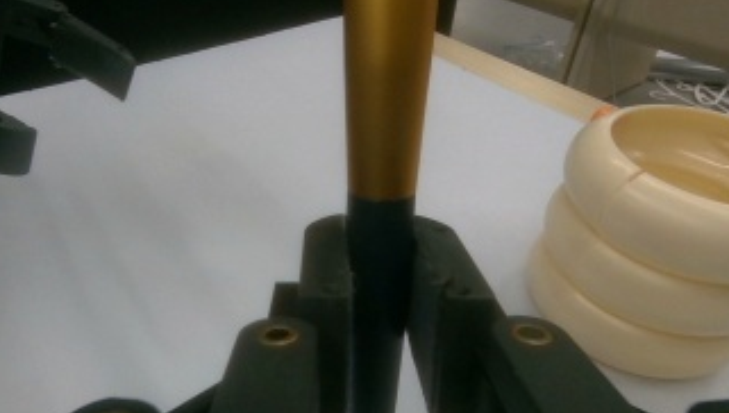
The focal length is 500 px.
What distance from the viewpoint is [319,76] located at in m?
0.480

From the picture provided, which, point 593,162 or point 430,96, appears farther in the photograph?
point 430,96

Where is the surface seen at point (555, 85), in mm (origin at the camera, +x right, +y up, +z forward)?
(200, 128, 540)

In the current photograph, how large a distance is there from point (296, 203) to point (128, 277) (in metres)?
0.115

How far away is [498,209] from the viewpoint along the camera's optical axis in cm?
33.6

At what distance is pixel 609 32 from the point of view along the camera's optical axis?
4.924 ft

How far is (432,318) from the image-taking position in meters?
0.076

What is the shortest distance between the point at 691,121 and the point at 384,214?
230mm

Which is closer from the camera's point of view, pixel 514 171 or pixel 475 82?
pixel 514 171

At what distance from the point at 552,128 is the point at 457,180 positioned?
0.120m

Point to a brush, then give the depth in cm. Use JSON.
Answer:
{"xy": [387, 121], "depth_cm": 7.5}

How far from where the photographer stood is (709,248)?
18.6 centimetres

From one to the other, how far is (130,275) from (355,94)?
0.242 m

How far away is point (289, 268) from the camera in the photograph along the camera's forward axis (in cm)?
28.3

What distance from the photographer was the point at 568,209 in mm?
235

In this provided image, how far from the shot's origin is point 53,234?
0.952 ft

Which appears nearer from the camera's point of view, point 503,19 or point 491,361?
point 491,361

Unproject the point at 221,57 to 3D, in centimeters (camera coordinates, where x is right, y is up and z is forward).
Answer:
(-14.7, 15.3, 50.2)
